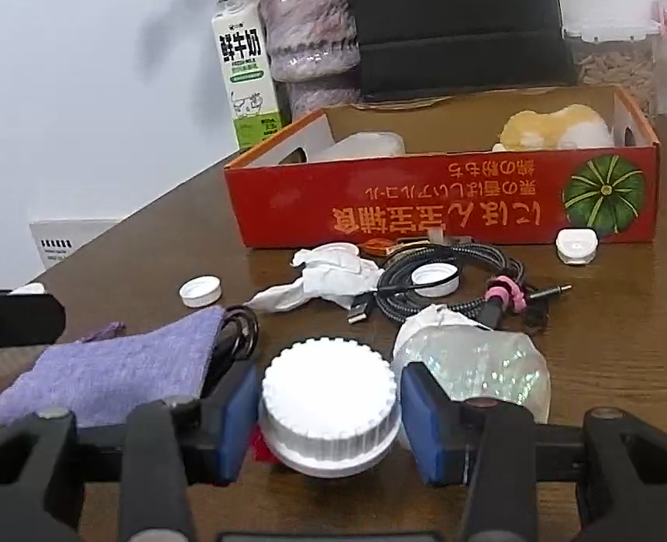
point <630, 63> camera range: 56.2 cm
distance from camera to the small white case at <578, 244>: 35.7 cm
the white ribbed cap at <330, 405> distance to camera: 13.0 cm
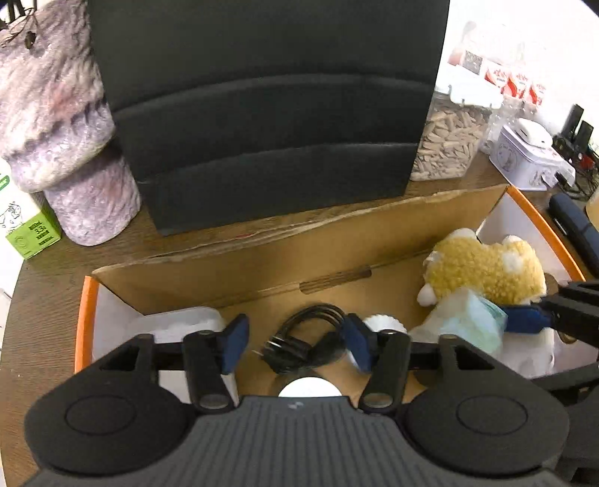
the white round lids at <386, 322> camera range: 17.4 cm
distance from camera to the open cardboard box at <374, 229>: 18.0 cm
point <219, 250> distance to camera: 15.4 cm
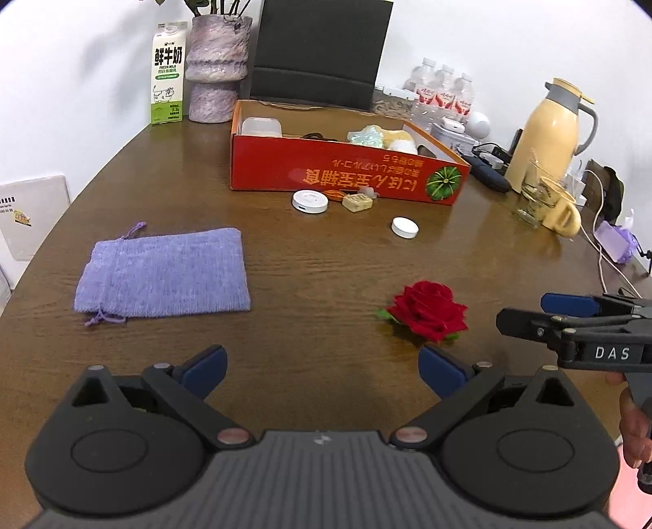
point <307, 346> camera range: 20.7 cm
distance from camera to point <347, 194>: 36.3 cm
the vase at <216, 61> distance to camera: 45.6 cm
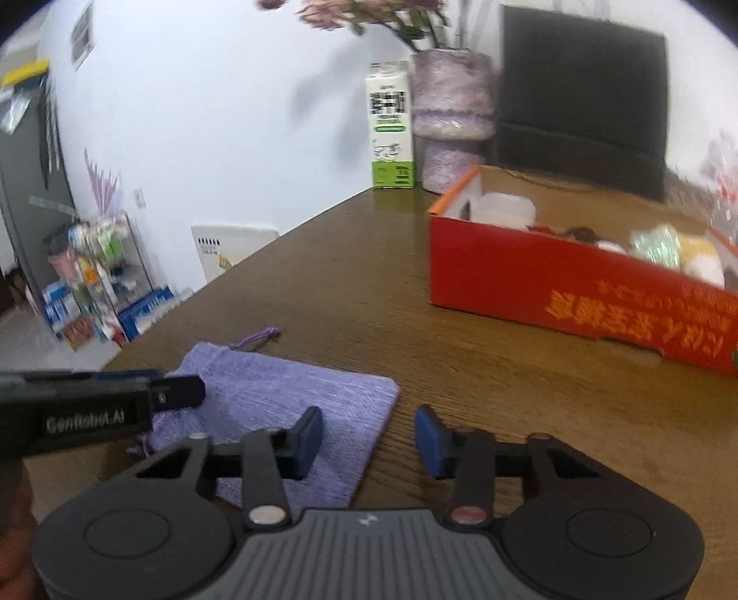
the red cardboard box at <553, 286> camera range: 20.1 cm
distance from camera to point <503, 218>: 32.2 cm
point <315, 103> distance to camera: 61.9 cm
